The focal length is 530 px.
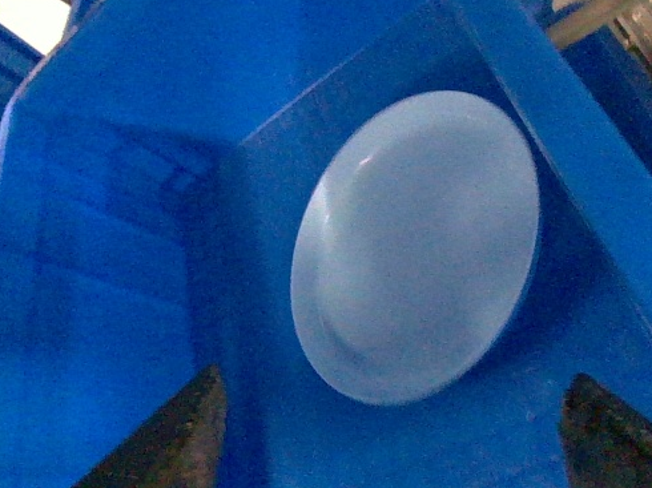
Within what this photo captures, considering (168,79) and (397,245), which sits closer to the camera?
(397,245)

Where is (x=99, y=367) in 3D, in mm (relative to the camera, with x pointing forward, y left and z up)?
(353, 149, -82)

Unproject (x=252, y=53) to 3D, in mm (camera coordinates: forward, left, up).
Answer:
(422, 57, 148)

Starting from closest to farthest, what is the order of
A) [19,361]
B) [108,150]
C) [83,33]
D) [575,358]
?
[575,358] → [19,361] → [83,33] → [108,150]

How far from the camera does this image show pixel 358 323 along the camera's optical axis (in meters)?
0.350

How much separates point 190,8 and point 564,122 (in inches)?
12.57

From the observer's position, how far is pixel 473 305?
0.973 ft

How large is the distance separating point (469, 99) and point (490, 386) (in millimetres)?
170

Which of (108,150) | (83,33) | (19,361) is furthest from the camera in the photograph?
(108,150)

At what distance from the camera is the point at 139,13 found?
14.77 inches

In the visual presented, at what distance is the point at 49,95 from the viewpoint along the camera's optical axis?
40.8cm

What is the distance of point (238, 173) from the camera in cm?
48.1

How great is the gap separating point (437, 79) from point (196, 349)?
0.277 meters

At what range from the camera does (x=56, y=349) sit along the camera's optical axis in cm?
33.8

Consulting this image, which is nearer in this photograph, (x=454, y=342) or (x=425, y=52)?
(x=454, y=342)

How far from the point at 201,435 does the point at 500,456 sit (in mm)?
224

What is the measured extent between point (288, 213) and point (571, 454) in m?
0.353

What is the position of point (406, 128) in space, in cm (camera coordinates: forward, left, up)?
(35.6, -5.4, 7.7)

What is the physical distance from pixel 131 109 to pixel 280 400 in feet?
0.847

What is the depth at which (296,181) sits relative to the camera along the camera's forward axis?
17.25 inches

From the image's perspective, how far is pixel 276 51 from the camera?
0.424 m

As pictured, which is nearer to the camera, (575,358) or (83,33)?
(575,358)

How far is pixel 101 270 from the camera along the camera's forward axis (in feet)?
1.307
